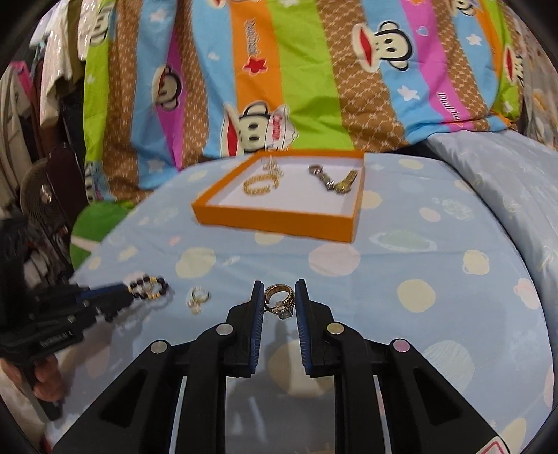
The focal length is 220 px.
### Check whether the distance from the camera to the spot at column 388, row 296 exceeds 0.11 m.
Yep

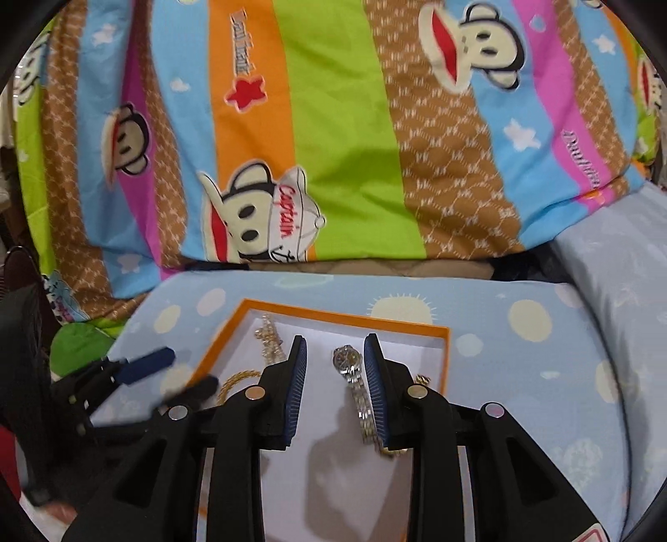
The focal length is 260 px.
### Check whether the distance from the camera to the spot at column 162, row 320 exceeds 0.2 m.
Yep

